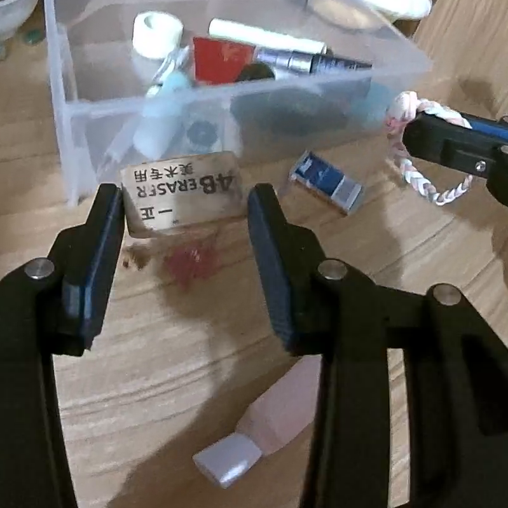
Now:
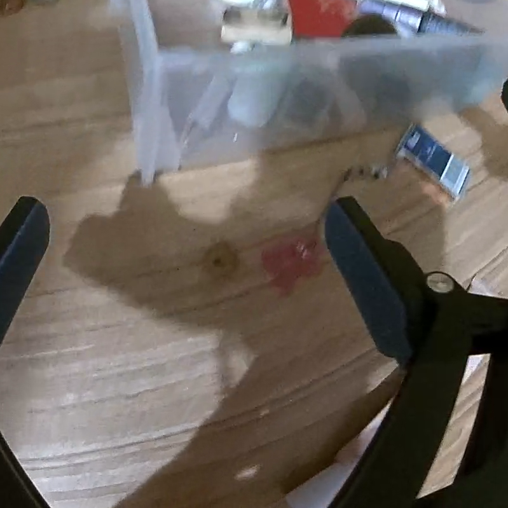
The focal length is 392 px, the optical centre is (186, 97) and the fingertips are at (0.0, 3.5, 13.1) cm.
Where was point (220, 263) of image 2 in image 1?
[128, 266]
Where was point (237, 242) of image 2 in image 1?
[143, 250]
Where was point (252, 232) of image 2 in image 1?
[157, 242]
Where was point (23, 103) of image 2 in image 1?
out of view
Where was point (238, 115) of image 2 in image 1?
[143, 150]
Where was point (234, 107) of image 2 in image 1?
[140, 144]
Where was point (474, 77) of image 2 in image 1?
[363, 107]
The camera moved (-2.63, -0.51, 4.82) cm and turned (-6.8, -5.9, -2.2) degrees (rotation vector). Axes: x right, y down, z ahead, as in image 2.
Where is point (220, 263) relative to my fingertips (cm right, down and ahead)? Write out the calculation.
In image 1: (128, 266)
Lens distortion: too large to triangulate
Depth ≈ 15.4 cm
Right of the camera ≈ 1.4 cm
Down from the camera ≈ 7.0 cm
Offset = (right, down, depth) − fingertips = (1.4, 7.0, 15.4) − (0.0, 3.5, 13.1) = (1.4, 3.5, 2.3) cm
Between the fingers? no
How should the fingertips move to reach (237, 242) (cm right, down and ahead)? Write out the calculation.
In image 1: (143, 250)
Lens distortion: too large to triangulate
Depth ≈ 16.1 cm
Right of the camera ≈ 2.2 cm
Down from the camera ≈ 6.3 cm
Offset = (right, down, depth) − fingertips = (2.2, 6.3, 16.1) − (0.0, 3.5, 13.1) = (2.2, 2.8, 3.0) cm
Between the fingers? no
